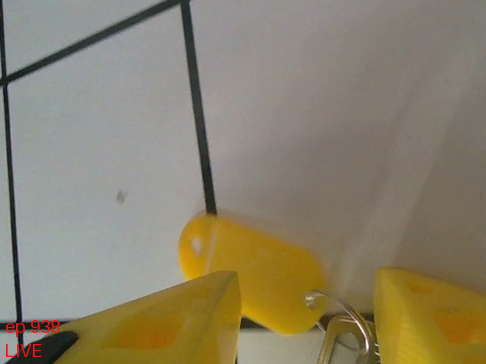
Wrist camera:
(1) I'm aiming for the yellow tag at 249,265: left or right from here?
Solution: left
